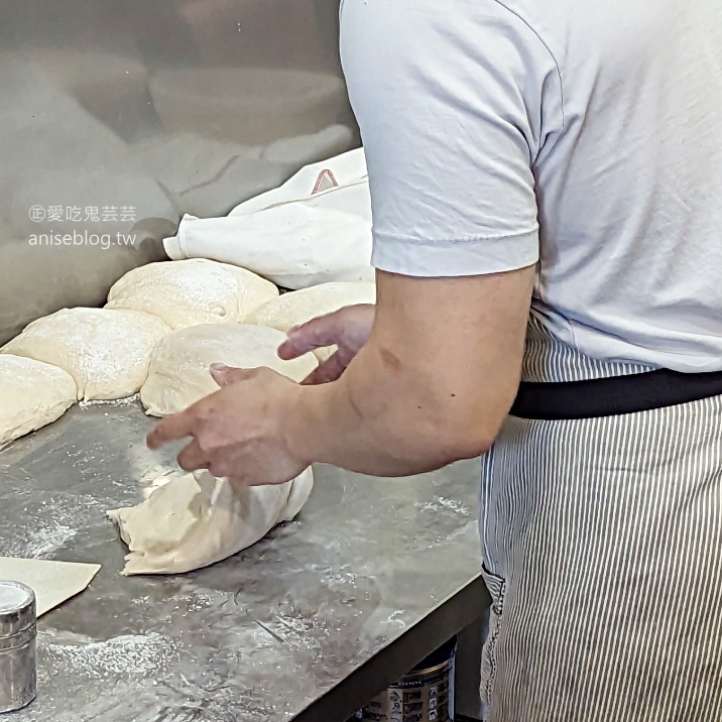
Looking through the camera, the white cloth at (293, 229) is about 248.4 cm away.
